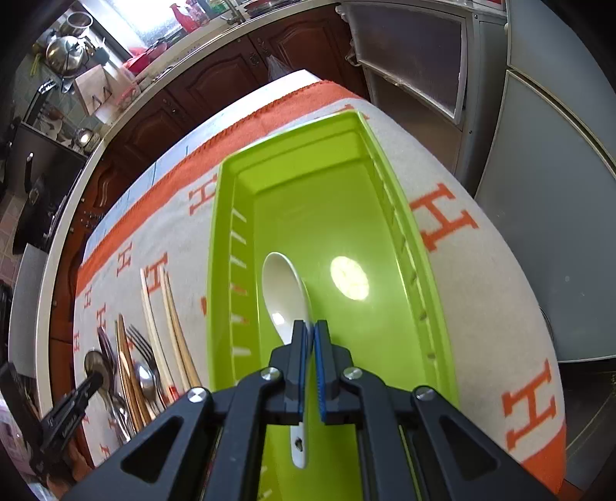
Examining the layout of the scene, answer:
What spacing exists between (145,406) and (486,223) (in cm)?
34.4

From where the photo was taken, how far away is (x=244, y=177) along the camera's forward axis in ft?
0.609

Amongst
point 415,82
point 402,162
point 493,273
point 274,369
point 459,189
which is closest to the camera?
point 274,369

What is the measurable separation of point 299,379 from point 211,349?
0.060 m

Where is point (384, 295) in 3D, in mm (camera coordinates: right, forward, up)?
(46, 138, -18)

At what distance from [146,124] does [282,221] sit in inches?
37.81

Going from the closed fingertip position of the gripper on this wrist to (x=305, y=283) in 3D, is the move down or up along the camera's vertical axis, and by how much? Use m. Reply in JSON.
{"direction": "up", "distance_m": 0.025}

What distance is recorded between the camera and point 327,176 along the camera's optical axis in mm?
187

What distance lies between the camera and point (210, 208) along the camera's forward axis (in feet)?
0.750

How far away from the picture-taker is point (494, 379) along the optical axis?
0.313 feet

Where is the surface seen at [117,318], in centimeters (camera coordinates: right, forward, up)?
(-25.9, 23.5, -7.2)

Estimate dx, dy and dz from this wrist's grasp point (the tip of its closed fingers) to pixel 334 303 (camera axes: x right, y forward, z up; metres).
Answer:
(0.015, 0.018, 0.013)

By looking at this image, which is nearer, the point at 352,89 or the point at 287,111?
the point at 287,111

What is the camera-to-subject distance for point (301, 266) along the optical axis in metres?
0.165

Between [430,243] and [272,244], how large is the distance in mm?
116

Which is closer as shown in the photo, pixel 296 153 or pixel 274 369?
pixel 274 369

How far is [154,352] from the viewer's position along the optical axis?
0.184 m

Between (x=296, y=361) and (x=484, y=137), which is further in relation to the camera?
(x=484, y=137)

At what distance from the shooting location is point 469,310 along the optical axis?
0.117 metres

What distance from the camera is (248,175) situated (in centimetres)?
18.5

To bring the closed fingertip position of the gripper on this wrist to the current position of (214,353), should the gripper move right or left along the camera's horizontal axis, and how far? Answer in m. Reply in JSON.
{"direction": "left", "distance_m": 0.052}

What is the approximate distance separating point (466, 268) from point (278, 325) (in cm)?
12.6

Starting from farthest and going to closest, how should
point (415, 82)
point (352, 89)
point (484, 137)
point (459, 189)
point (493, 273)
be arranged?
1. point (352, 89)
2. point (415, 82)
3. point (484, 137)
4. point (459, 189)
5. point (493, 273)

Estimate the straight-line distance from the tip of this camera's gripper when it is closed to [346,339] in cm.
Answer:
2.4

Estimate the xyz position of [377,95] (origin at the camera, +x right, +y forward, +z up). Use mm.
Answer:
(295, 793, 736)

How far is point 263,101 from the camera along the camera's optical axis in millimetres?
295
